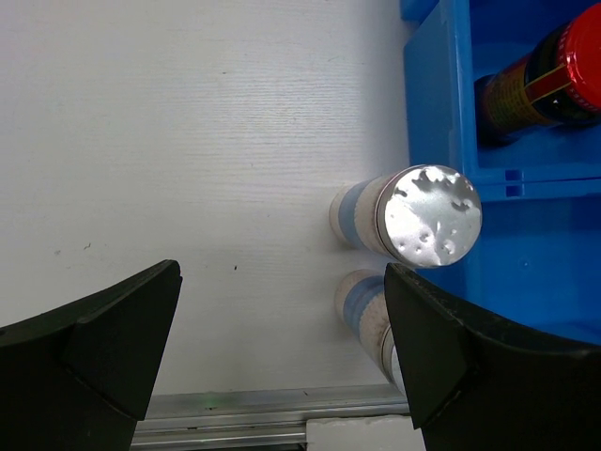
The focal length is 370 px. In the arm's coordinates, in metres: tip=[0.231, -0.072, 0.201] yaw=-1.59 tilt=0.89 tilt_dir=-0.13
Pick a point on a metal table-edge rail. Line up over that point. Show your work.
Metal table-edge rail: pixel (242, 418)
Where the gripper would land: (262, 247)
Offset right in the picture ≈ -0.020 m
Offset up in the picture ≈ -0.165 m
Picture right, in the arm's axes = (cos(yaw), sin(yaw)) = (cos(-1.59), sin(-1.59)) = (-0.019, -1.000)
Picture up, in the arm's axes = (-sin(yaw), cos(yaw)) = (1.000, -0.019)
Move = offset right * picture right + offset up * picture up = -0.020 * (-0.019, -1.000) + (-0.165) * (1.000, -0.019) = (-0.165, 0.023) m
Target = tip + move = (0.231, -0.072) + (-0.165, 0.023) = (0.066, -0.049) m
Length of the move = sqrt((-0.165)^2 + 0.023^2) = 0.167 m
Lined up already (within 0.02 m)? 0.167 >= 0.02, so no
